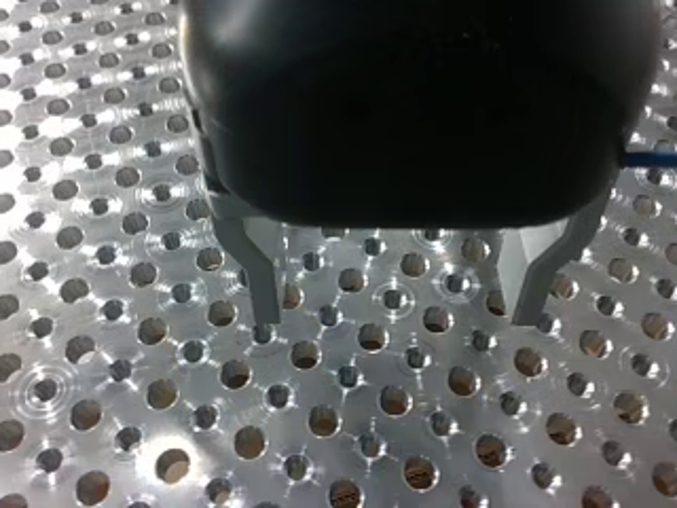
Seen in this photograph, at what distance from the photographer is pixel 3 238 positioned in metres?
0.20

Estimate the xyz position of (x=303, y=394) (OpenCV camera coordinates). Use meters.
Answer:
(-0.010, 0.039, 0.175)

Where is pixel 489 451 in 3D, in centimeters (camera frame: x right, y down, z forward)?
(4.0, 5.2, 16.8)

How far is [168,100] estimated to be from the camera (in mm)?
238

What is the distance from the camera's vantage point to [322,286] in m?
0.19

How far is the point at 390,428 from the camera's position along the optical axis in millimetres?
169

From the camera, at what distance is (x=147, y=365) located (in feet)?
0.59

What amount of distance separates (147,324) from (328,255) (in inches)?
2.28

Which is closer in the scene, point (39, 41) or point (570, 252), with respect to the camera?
point (570, 252)

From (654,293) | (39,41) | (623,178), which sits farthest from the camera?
(39,41)

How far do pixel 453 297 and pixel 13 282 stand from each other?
132 mm

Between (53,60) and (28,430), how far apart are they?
5.81 inches

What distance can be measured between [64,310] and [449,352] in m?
0.11

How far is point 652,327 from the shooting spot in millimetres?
187

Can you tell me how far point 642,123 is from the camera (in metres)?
0.23

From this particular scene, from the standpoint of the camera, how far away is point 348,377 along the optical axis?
17.8 cm

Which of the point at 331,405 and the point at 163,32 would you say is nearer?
the point at 331,405

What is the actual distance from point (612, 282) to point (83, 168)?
175 mm

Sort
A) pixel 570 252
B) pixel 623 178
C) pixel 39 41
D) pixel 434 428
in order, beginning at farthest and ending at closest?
pixel 39 41
pixel 623 178
pixel 434 428
pixel 570 252

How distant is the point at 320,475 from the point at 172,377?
0.162 ft

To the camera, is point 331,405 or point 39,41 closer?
point 331,405

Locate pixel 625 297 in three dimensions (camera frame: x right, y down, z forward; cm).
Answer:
(8.5, 1.3, 19.0)

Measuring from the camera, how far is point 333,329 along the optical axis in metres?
0.19
